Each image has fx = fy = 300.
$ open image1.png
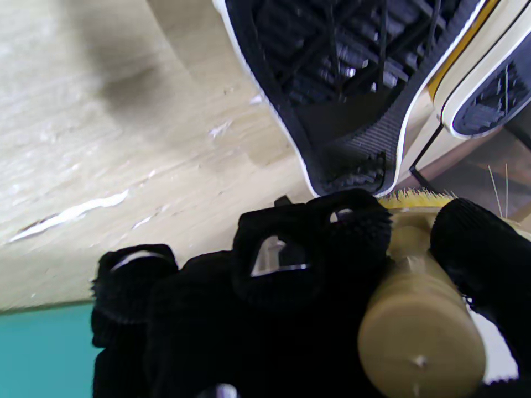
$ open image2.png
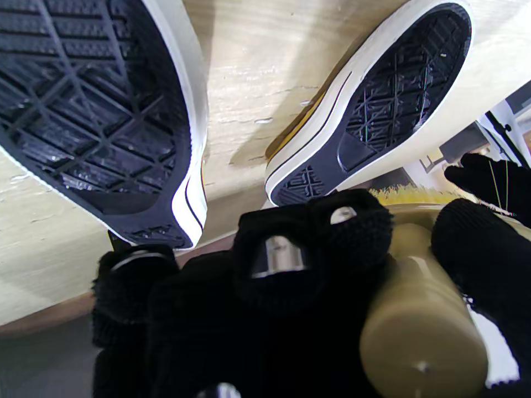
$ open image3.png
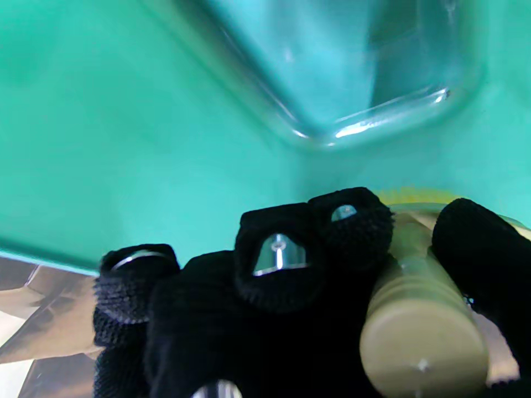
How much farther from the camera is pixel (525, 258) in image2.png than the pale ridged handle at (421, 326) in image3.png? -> 29 mm
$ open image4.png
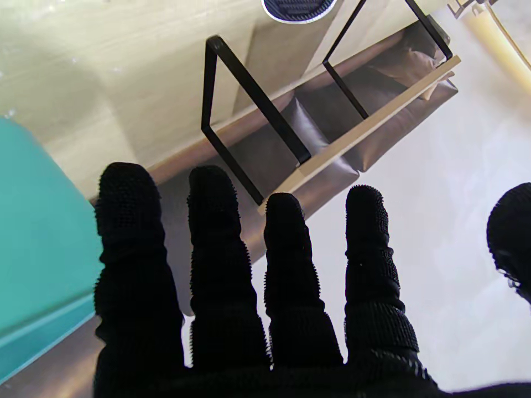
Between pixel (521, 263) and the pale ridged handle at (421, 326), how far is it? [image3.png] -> 30 mm
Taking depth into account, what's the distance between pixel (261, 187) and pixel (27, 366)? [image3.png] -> 310 mm
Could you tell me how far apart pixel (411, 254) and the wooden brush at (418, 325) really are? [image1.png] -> 33 mm
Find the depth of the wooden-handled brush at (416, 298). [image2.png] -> 72 mm
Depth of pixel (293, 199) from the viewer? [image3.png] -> 239 mm
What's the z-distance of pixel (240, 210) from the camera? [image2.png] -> 482 mm
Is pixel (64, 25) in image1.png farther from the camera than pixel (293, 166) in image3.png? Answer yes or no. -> no
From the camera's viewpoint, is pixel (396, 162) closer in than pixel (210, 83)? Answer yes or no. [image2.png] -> no
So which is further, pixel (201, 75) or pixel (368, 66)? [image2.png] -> pixel (368, 66)
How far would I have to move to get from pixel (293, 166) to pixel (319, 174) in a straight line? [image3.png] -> 23 mm
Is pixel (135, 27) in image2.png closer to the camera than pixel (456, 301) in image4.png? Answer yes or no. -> yes
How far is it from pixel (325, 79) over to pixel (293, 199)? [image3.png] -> 92 mm
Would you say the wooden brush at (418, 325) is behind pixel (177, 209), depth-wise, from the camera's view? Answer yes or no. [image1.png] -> no
